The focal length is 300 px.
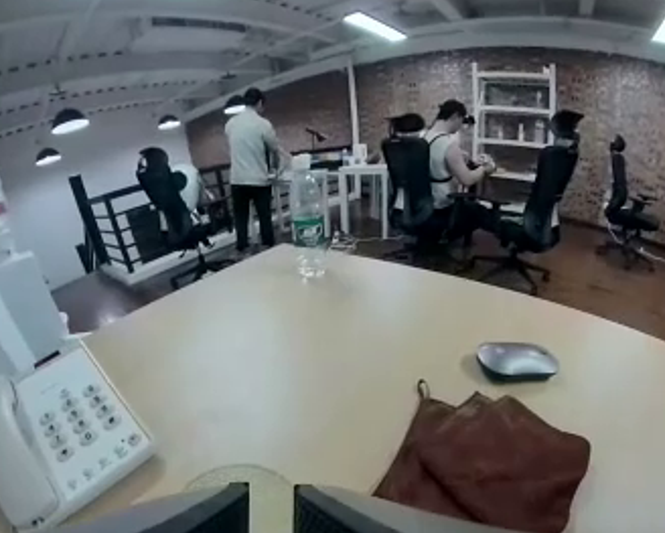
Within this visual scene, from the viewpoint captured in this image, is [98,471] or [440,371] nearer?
[98,471]

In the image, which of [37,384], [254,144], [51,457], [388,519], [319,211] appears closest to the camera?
[388,519]

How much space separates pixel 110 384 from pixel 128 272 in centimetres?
309.6

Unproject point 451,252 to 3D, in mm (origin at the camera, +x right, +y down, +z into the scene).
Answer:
(1097, -154, 2895)

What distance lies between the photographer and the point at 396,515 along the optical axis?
7.3 centimetres

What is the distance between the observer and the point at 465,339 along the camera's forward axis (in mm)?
412

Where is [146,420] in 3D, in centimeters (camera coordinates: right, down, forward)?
(-20.4, 16.6, 26.7)

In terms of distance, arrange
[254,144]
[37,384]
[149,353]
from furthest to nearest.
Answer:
[254,144] > [149,353] > [37,384]

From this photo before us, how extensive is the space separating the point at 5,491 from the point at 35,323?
4.410 ft

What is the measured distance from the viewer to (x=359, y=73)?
5.06m

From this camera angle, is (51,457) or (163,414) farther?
(163,414)

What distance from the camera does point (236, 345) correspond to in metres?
0.41

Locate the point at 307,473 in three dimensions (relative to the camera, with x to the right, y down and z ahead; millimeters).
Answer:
(-16, 175, 222)

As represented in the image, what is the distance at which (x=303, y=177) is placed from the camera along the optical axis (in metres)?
0.57

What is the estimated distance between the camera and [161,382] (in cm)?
32.7

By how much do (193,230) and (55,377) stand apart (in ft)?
7.14

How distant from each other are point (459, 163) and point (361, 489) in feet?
7.65

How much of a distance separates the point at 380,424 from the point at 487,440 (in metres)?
0.10

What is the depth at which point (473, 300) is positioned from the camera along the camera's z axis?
1.688ft

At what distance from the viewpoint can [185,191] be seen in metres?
2.29

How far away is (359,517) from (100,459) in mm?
269

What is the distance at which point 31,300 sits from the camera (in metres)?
0.95

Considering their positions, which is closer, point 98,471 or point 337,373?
point 98,471
